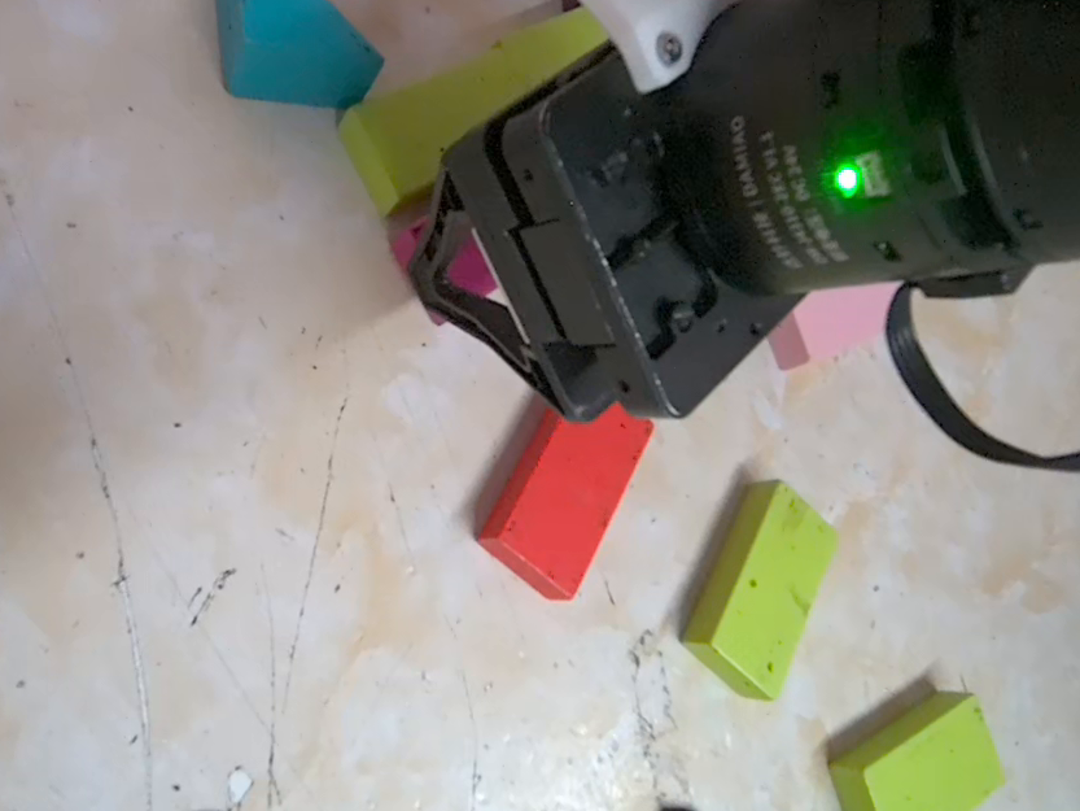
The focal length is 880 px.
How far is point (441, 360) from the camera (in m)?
0.268
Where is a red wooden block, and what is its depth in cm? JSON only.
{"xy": [546, 523], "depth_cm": 25.3}
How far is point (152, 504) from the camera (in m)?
0.226
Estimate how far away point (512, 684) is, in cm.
25.4
